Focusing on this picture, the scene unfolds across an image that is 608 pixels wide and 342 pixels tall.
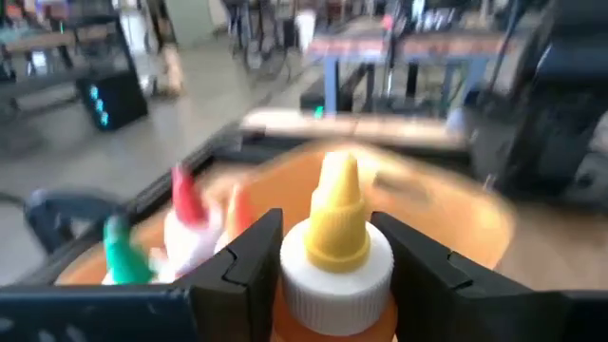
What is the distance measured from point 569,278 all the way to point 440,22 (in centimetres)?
138.8

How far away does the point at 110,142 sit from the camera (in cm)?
276.3

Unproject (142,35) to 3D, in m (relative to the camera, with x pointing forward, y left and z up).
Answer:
(3.849, 2.058, 1.740)

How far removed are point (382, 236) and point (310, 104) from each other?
6.079ft

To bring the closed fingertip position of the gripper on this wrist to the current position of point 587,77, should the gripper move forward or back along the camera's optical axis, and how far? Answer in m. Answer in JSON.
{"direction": "forward", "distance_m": 0.119}

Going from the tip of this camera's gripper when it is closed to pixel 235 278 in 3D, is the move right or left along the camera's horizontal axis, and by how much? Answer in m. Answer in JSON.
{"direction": "left", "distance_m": 0.024}

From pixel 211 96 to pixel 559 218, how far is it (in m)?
3.835

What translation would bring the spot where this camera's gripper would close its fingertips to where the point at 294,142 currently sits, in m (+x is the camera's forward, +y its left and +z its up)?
(0.293, 0.026, 0.060)

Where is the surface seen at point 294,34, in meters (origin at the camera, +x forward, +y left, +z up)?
(4.991, 0.179, 2.258)

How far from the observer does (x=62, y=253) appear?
24.4cm

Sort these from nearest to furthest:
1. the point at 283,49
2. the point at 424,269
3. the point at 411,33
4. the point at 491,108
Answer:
the point at 424,269 < the point at 491,108 < the point at 411,33 < the point at 283,49

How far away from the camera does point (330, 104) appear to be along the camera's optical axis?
145.2 cm

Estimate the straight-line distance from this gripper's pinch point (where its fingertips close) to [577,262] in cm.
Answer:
22.3

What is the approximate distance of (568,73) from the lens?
0.231 metres

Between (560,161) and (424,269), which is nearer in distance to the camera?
(424,269)

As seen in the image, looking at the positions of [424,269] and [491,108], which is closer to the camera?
[424,269]

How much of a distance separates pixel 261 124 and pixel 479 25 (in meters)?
1.237

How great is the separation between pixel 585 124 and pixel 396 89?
245.4 cm

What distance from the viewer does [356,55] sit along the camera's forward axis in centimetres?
125.8

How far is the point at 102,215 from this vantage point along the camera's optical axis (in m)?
0.275

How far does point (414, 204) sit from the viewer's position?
0.218 m

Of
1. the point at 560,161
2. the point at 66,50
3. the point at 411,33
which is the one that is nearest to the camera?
the point at 560,161

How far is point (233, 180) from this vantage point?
35.4 cm

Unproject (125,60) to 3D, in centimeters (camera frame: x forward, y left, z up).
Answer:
(334.9, 197.8, 124.3)

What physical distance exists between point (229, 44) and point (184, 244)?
602.8 centimetres

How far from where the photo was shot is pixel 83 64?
10.042 ft

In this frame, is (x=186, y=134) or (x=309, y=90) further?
(x=186, y=134)
